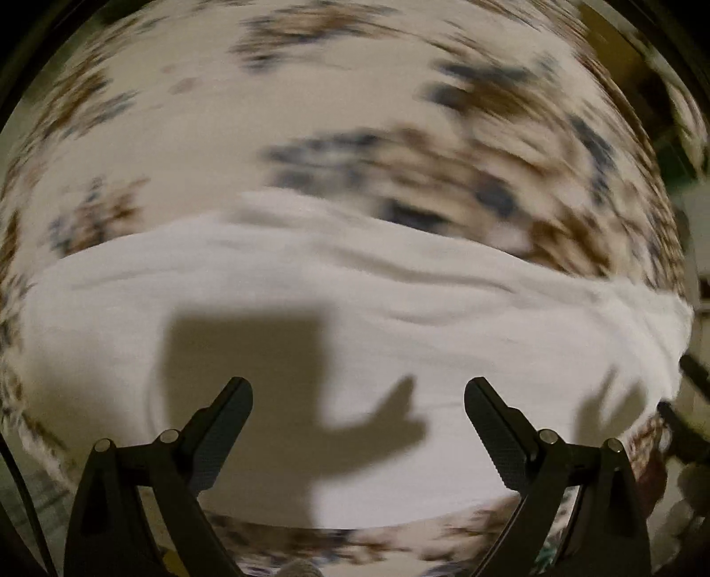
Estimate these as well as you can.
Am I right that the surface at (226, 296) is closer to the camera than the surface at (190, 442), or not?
No
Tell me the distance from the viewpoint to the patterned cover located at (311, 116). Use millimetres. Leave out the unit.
186
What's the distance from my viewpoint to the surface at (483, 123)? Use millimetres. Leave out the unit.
192
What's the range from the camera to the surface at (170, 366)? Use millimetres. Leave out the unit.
175
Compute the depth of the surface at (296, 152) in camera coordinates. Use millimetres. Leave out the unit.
185
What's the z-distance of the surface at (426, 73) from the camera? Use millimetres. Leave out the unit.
192
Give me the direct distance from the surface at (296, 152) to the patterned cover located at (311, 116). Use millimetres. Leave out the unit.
39
